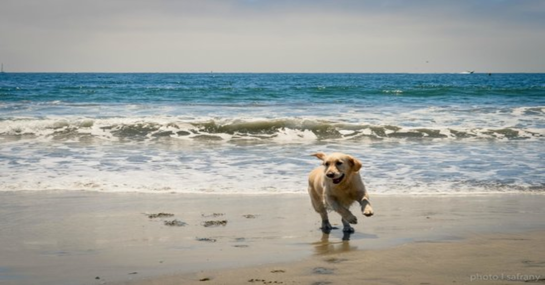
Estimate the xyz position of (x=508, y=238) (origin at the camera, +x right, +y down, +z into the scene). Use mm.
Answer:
(2211, 894, 5879)

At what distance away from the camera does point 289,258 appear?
5.21m

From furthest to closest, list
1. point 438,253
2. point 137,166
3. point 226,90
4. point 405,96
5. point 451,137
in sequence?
1. point 226,90
2. point 405,96
3. point 451,137
4. point 137,166
5. point 438,253

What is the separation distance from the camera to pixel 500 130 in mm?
17016

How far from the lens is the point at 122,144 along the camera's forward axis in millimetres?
15234

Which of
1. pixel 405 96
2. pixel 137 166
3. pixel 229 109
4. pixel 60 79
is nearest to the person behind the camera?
pixel 137 166

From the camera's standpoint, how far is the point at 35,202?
8078mm

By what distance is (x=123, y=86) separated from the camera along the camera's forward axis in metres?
46.7

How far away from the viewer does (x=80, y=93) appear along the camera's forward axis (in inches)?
1385

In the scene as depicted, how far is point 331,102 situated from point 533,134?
13084 mm

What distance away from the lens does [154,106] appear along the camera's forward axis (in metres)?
26.8

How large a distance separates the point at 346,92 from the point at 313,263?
3217 centimetres

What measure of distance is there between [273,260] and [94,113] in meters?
19.3

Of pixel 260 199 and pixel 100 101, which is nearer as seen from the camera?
pixel 260 199

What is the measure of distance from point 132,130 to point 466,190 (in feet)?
36.8

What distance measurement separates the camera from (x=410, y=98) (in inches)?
1257

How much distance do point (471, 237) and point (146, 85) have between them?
45.1 meters

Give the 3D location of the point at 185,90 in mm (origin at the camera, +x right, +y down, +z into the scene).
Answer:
(-5609, -3400, 40750)

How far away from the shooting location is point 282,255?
17.5 ft

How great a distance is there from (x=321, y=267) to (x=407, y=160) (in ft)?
24.0

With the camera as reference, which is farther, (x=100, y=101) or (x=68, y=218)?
(x=100, y=101)

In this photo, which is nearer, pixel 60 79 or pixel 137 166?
pixel 137 166

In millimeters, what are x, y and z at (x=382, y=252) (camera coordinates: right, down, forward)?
(942, 942, 5375)
